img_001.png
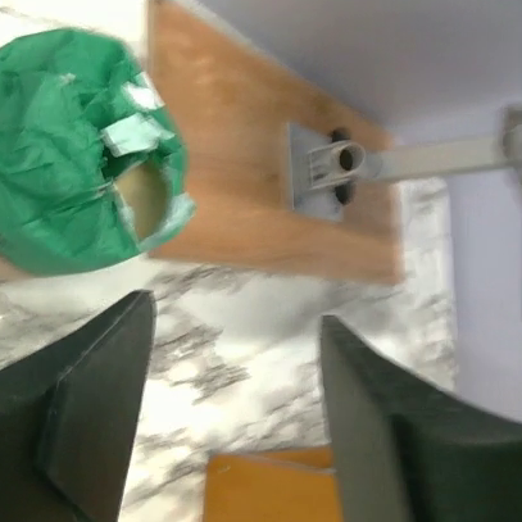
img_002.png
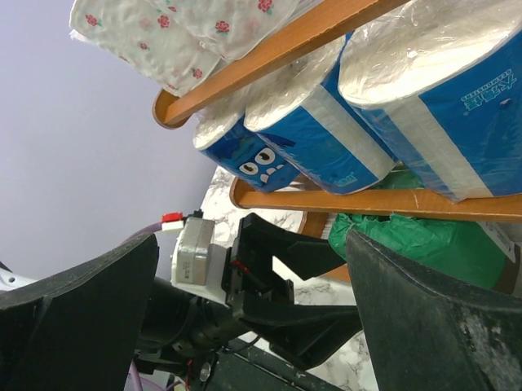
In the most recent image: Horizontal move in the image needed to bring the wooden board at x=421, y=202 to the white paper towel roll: left.
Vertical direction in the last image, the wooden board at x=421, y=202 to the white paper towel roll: up.
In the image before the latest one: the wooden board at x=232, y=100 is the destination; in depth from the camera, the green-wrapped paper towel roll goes farther
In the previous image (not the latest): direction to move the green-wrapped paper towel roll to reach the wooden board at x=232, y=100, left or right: right
